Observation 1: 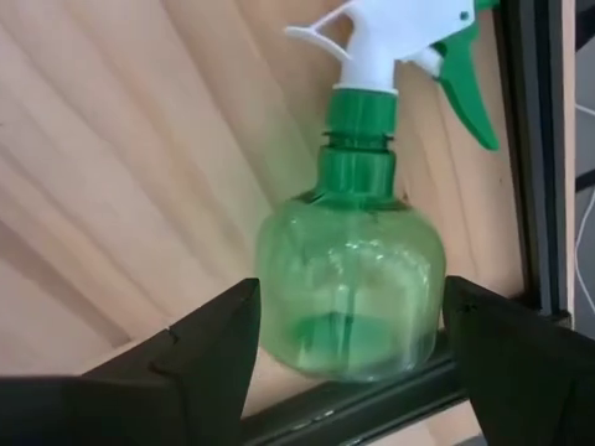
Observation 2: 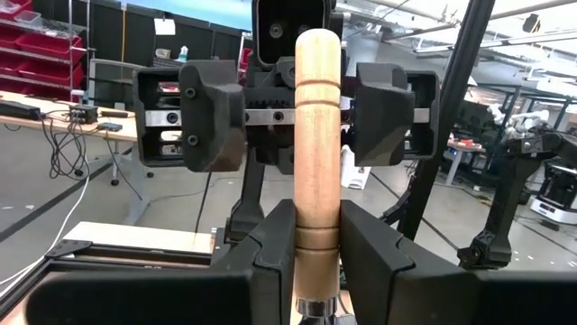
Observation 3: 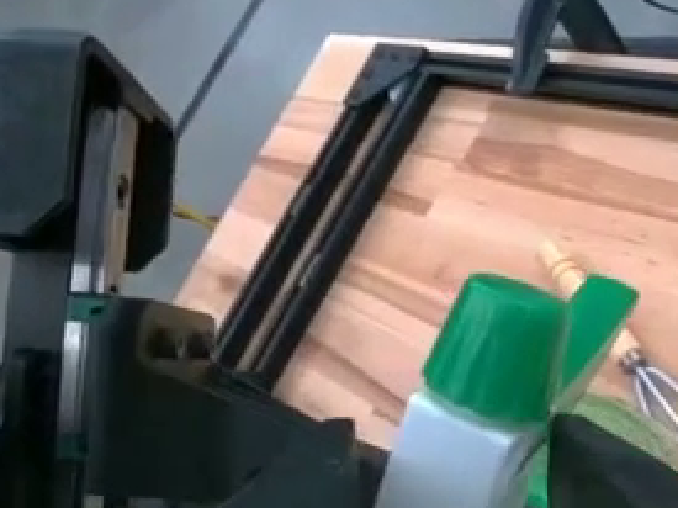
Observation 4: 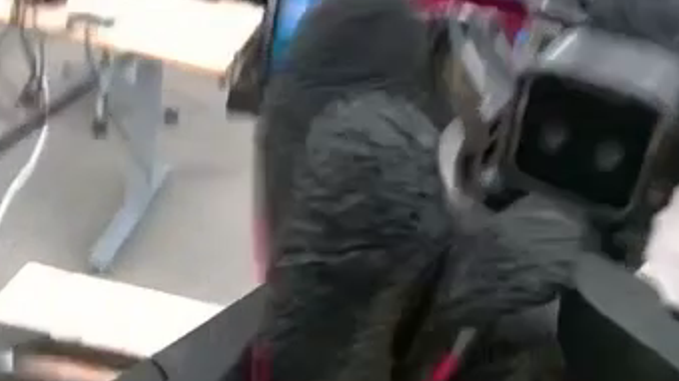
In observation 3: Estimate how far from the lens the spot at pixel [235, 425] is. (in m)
In camera coordinates, the spot at pixel [235, 425] has a depth of 0.130 meters.
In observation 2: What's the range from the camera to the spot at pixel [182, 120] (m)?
From where the picture was taken, the spot at pixel [182, 120] is about 0.158 meters away.
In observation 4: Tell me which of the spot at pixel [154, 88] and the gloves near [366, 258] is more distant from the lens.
Of the spot at pixel [154, 88] and the gloves near [366, 258], the more remote from the camera is the spot at pixel [154, 88].
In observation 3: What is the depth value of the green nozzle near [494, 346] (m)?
As far as I can tell, the green nozzle near [494, 346] is 0.091 meters from the camera.
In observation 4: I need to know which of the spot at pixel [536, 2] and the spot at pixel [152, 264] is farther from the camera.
Given the spot at pixel [536, 2] and the spot at pixel [152, 264], the farther one from the lens is the spot at pixel [536, 2].
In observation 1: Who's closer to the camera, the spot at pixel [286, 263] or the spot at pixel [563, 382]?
Of the spot at pixel [286, 263] and the spot at pixel [563, 382], the lower depth value goes to the spot at pixel [563, 382].
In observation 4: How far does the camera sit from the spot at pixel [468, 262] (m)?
The camera sees the spot at pixel [468, 262] at a depth of 0.103 meters.
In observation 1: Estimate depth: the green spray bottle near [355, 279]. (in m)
From where the picture was taken, the green spray bottle near [355, 279] is about 0.159 meters away.
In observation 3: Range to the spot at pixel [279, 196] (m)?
The z-distance from the camera to the spot at pixel [279, 196] is 0.720 meters.
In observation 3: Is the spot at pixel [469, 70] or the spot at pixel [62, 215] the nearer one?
When the spot at pixel [469, 70] and the spot at pixel [62, 215] are compared by distance to the camera, the closer is the spot at pixel [62, 215].
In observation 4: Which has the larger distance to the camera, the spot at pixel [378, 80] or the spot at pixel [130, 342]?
Of the spot at pixel [378, 80] and the spot at pixel [130, 342], the more remote from the camera is the spot at pixel [130, 342].
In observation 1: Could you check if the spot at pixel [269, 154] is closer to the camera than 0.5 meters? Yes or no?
Yes.
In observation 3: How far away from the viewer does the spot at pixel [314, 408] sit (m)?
Relative to the camera, the spot at pixel [314, 408] sits at a depth of 0.580 meters.
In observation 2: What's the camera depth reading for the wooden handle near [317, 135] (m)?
The estimated depth of the wooden handle near [317, 135] from the camera is 0.094 meters.
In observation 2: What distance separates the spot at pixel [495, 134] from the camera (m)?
The spot at pixel [495, 134] is at a depth of 4.976 meters.
